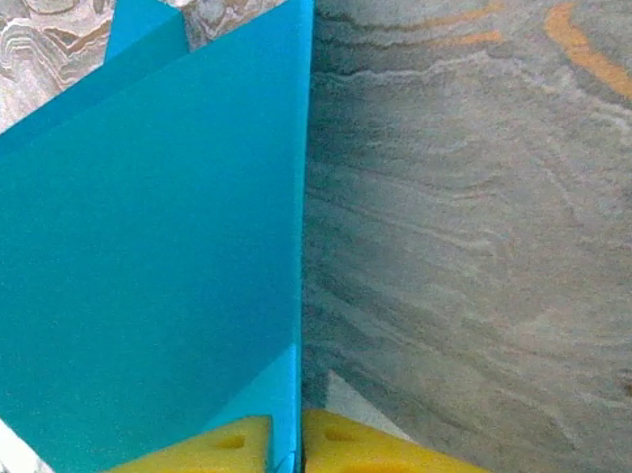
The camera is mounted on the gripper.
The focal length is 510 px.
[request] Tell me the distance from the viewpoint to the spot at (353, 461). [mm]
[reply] 72 millimeters
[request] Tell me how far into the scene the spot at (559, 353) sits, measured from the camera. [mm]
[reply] 76 millimeters
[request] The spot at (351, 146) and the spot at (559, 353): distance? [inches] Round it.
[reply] 2 inches
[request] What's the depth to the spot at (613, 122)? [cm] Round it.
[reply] 6 centimeters
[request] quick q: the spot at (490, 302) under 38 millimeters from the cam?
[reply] no
